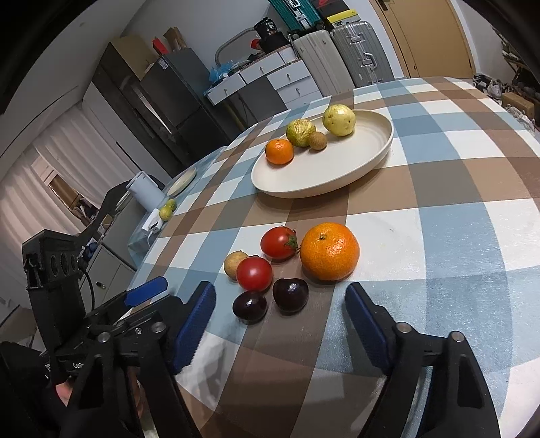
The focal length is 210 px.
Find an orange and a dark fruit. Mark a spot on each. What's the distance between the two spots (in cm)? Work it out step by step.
Orange: pixel (329, 248), depth: about 13.0 cm
Dark fruit: pixel (291, 292), depth: about 13.8 cm
Offset across the image: about 3.9 cm
Depth offset = 13.8 - 13.0 = 0.8 cm
Straight-line distance = sqrt(offset across the image^2 + depth offset^2) = sqrt(3.9^2 + 0.8^2) = 4.0 cm
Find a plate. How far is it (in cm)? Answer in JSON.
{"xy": [314, 172], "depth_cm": 24.9}
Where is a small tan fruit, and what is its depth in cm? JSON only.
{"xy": [231, 262], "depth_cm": 18.3}
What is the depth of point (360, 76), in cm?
127.3
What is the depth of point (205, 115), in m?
1.881
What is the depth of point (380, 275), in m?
0.131
